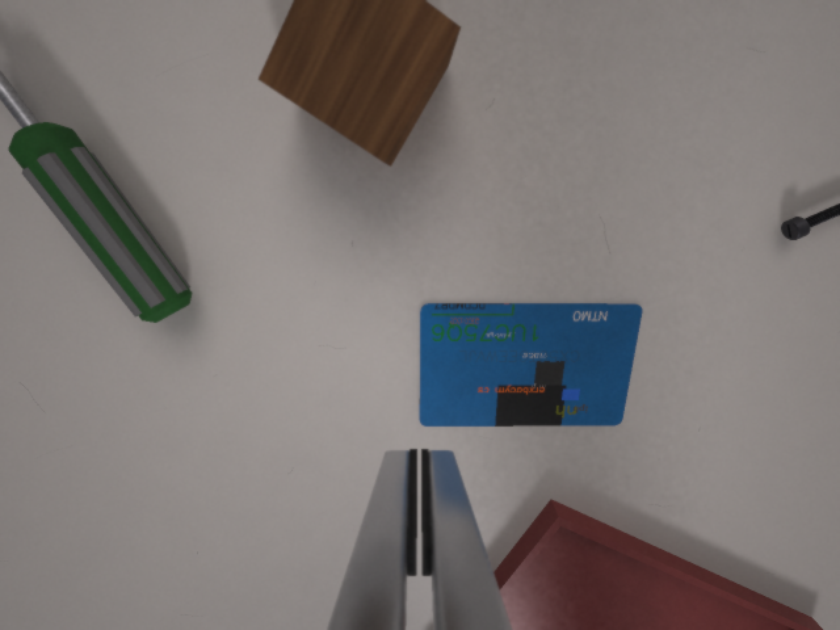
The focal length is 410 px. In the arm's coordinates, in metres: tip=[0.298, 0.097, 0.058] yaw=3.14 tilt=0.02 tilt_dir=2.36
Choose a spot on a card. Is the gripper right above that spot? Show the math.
Card: at (526, 364)
Where the gripper would land: (417, 373)
Gap right in the picture ≈ 0.044 m
Gap up in the picture ≈ 0.004 m
Picture right, in the arm's axes = (cos(yaw), sin(yaw)) = (cos(3.14), sin(3.14)) = (-1.000, 0.002)
Picture up, in the arm's axes = (-sin(yaw), cos(yaw)) = (-0.002, -1.000)
Move = gap right × picture right + gap up × picture up = 0.044 × (-1.000, 0.002) + 0.004 × (-0.002, -1.000) = (-0.044, -0.004) m
Goal = tip + move = (0.298, 0.097) + (-0.044, -0.004) = (0.254, 0.093) m
Length of the move = √((-0.044)² + (-0.004)²) = 0.044 m
Lined up (within 0.02 m)? 0.044 ≥ 0.02, so no
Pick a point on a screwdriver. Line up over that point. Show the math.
Screwdriver: at (95, 213)
Where the gripper would land: (417, 373)
Gap right in the picture ≈ -0.100 m
Gap up in the picture ≈ 0.066 m
Picture right, in the arm's axes = (cos(yaw), sin(yaw)) = (cos(3.14), sin(3.14)) = (-1.000, 0.002)
Picture up, in the arm's axes = (-sin(yaw), cos(yaw)) = (-0.002, -1.000)
Move = gap right × picture right + gap up × picture up = -0.100 × (-1.000, 0.002) + 0.066 × (-0.002, -1.000) = (0.100, -0.066) m
Goal = tip + move = (0.298, 0.097) + (0.100, -0.066) = (0.398, 0.031) m
Length of the move = √(0.100² + (-0.066)²) = 0.120 m
Already lined up (within 0.02 m)? 0.120 ≥ 0.02, so no
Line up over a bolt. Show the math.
Bolt: at (802, 225)
Where the gripper would land: (417, 373)
Gap right in the picture ≈ 0.134 m
Gap up in the picture ≈ 0.059 m
Picture right, in the arm's axes = (cos(yaw), sin(yaw)) = (cos(3.14), sin(3.14)) = (-1.000, 0.002)
Picture up, in the arm's axes = (-sin(yaw), cos(yaw)) = (-0.002, -1.000)
Move = gap right × picture right + gap up × picture up = 0.134 × (-1.000, 0.002) + 0.059 × (-0.002, -1.000) = (-0.134, -0.059) m
Goal = tip + move = (0.298, 0.097) + (-0.134, -0.059) = (0.164, 0.038) m
Length of the move = √((-0.134)² + (-0.059)²) = 0.146 m
Already lined up (within 0.02 m)? 0.146 ≥ 0.02, so no
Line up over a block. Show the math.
Block: at (362, 66)
Where the gripper would land: (417, 373)
Gap right in the picture ≈ -0.013 m
Gap up in the picture ≈ 0.102 m
Picture right, in the arm's axes = (cos(yaw), sin(yaw)) = (cos(3.14), sin(3.14)) = (-1.000, 0.002)
Picture up, in the arm's axes = (-sin(yaw), cos(yaw)) = (-0.002, -1.000)
Move = gap right × picture right + gap up × picture up = -0.013 × (-1.000, 0.002) + 0.102 × (-0.002, -1.000) = (0.013, -0.102) m
Goal = tip + move = (0.298, 0.097) + (0.013, -0.102) = (0.311, -0.005) m
Length of the move = √(0.013² + (-0.102)²) = 0.103 m
Already lined up (within 0.02 m)? 0.103 ≥ 0.02, so no
